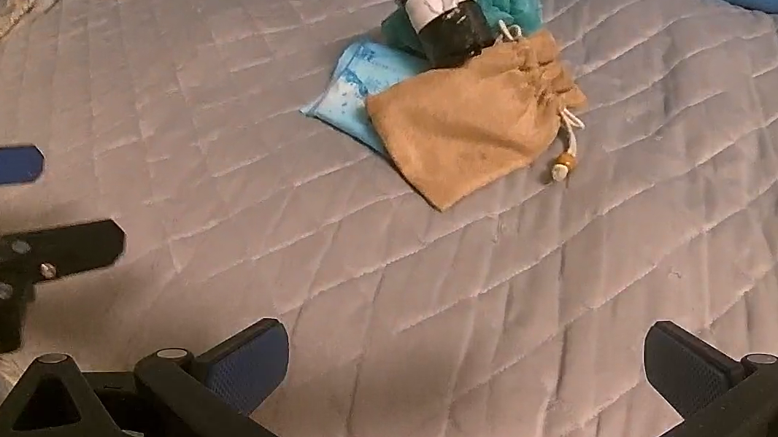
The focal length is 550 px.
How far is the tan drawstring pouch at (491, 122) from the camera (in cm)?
34.4
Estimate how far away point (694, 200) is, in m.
0.312
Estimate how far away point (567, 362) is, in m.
0.244
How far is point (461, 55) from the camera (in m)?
0.320
